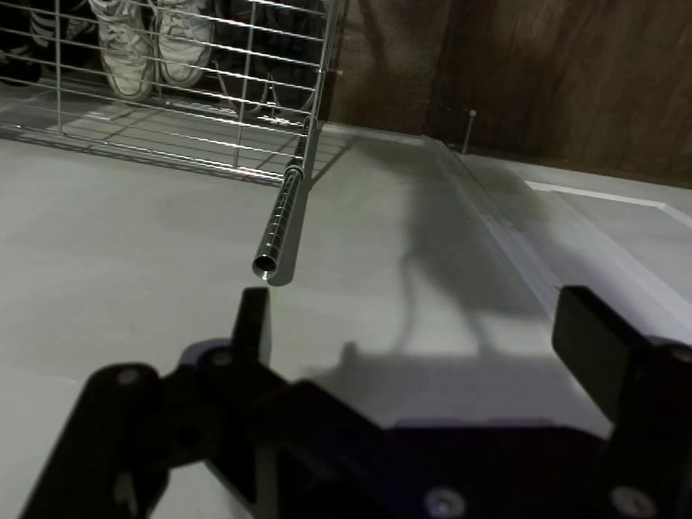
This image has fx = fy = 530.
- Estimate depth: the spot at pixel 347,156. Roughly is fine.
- 35 inches
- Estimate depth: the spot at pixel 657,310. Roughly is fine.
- 21 inches
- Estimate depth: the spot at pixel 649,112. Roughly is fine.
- 45 inches
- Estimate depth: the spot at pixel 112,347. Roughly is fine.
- 14 inches
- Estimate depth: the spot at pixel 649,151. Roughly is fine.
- 46 inches
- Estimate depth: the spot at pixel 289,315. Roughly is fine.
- 17 inches
